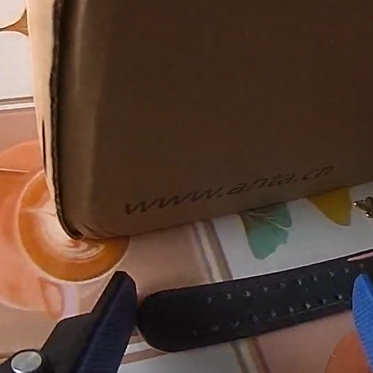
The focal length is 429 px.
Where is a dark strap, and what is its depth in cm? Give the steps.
Location: (266, 298)
Edge pixels: (266, 273), (277, 331)
Size in the image = sqrt((277 - 266)^2 + (331 - 273)^2) = 59 px
Actual size ≈ 2.0 cm
Depth = focal length * actual size / size in the image = 429 * 2.0 / 59 = 14.5 cm
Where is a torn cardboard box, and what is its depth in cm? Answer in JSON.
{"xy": [280, 44], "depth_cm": 8.1}
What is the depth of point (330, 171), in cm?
15.3
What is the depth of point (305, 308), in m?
0.14
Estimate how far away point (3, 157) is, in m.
0.13
